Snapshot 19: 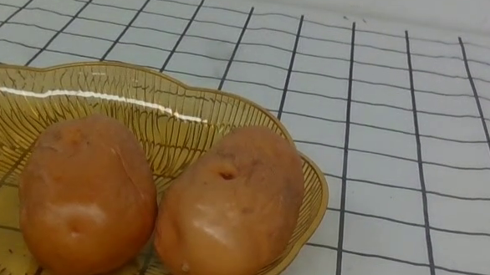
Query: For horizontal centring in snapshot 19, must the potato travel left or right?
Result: right
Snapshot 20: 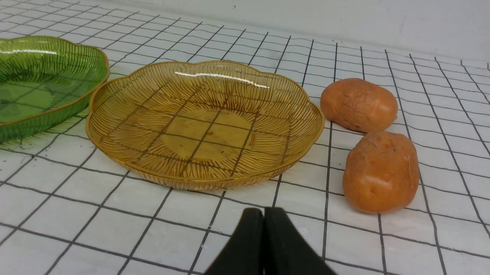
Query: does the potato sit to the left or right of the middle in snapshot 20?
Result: right
